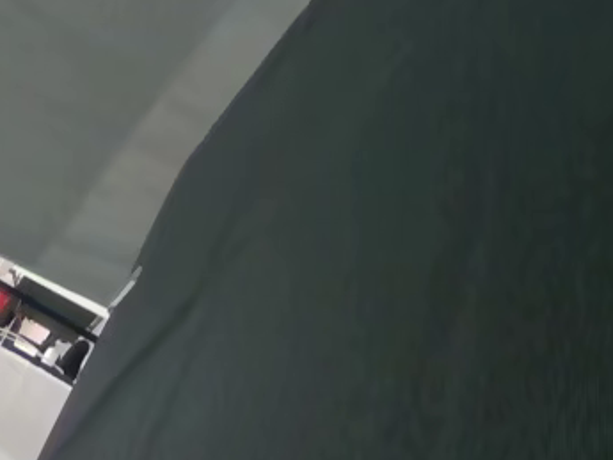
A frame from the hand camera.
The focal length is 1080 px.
Q: Along the viewing direction, how far away is the surface at 54,251?
(1) 1.55 m
(2) 2.65 m
A: (2)
Q: the camera and the surface at 148,135 less than 1 m apart?
(1) Yes
(2) No
A: (2)
Q: depth check: the surface at 253,34 vs the surface at 297,402, which is farther
(1) the surface at 253,34
(2) the surface at 297,402
A: (1)
Q: Depth check: is the surface at 505,331 in front of the surface at 123,4 from the camera's point of view?
(1) Yes
(2) No
A: (1)
Q: For this image, determine the depth of the surface at 45,36.
(1) 2.09 m
(2) 4.41 m
(3) 3.03 m
(4) 1.44 m
A: (1)
Q: How far apart are the surface at 45,36 and the surface at 123,4 in real space, point to point?
(1) 0.11 m
(2) 0.20 m
A: (2)
